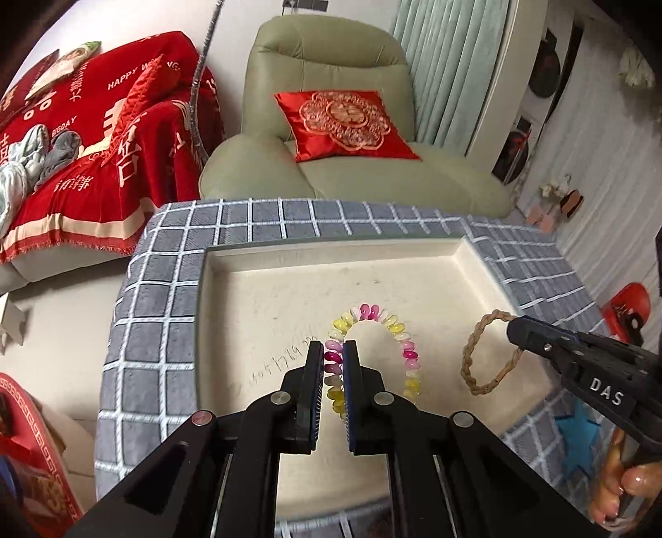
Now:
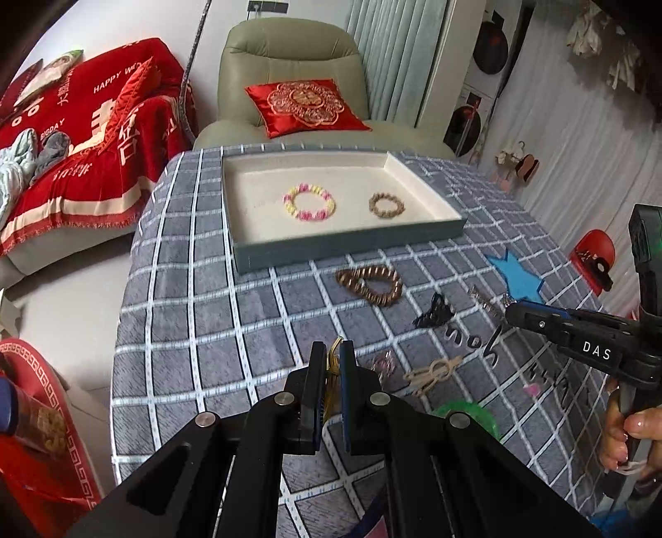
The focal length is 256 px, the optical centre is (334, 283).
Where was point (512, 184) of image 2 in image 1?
[553, 219]
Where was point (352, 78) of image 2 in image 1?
[398, 91]
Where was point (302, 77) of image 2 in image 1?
[342, 86]
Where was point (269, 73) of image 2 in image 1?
[303, 78]
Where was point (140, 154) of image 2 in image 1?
[142, 174]
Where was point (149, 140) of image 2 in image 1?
[152, 158]
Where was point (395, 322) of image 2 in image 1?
out of view
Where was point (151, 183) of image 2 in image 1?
[154, 207]
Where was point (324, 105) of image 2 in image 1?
[367, 124]
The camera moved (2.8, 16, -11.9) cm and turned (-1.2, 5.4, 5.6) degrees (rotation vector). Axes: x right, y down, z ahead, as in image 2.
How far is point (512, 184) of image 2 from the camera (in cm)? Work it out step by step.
Same point in image 1: (553, 219)
Lens distortion: too large to triangulate
Depth by eye ≈ 183.3 cm
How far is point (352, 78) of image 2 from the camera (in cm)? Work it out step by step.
Same point in image 1: (398, 91)
Lens distortion: too large to triangulate
Depth by eye ≈ 102.9 cm
